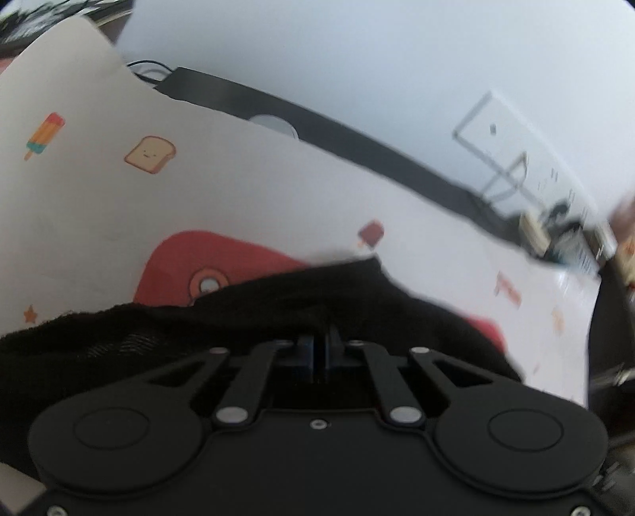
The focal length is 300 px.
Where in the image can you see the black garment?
[277,301]

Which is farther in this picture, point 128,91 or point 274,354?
point 128,91

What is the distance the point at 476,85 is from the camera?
0.310 meters

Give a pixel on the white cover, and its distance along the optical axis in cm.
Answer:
(277, 190), 23.8 cm

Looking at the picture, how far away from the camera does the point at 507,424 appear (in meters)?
0.049

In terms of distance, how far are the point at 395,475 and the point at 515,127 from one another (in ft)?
1.563

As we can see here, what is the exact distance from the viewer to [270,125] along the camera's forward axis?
11.15 inches

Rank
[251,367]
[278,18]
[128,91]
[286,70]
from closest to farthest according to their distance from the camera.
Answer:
[251,367]
[128,91]
[278,18]
[286,70]

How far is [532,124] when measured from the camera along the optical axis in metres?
0.331

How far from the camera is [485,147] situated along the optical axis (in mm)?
381

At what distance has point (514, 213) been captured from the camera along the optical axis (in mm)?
467

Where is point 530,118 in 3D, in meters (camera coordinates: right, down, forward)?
(0.318, -0.212, 0.324)

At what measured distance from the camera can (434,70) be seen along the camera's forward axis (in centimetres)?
30.7

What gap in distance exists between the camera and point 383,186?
1.019ft

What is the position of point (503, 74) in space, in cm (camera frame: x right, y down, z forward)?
(25.1, -25.0, 28.5)

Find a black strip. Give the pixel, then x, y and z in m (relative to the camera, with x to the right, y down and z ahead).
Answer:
[357,143], at (0.048, -0.142, 0.343)

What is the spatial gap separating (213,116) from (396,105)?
0.245 meters

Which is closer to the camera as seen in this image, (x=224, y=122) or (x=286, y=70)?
(x=224, y=122)

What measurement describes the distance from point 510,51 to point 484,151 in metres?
0.170

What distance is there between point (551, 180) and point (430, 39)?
33.0 centimetres
